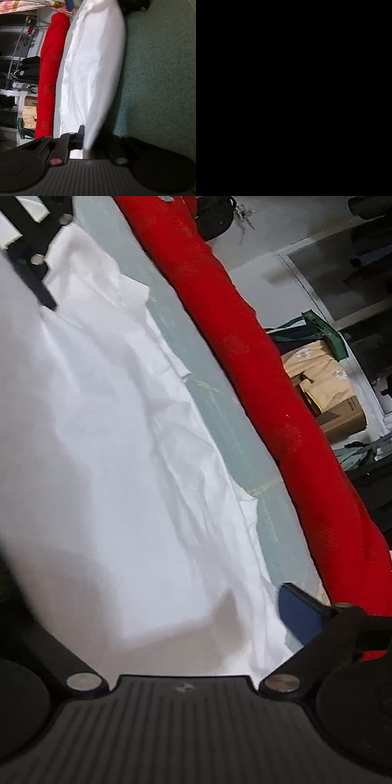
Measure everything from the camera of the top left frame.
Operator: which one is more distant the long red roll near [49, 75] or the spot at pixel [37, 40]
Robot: The spot at pixel [37, 40] sits farther back.
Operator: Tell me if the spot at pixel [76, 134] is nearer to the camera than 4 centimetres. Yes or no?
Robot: No.
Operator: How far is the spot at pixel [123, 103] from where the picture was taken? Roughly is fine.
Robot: Roughly 10 centimetres from the viewpoint.
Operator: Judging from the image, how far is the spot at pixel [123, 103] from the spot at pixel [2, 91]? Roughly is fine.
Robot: I get 255 centimetres.
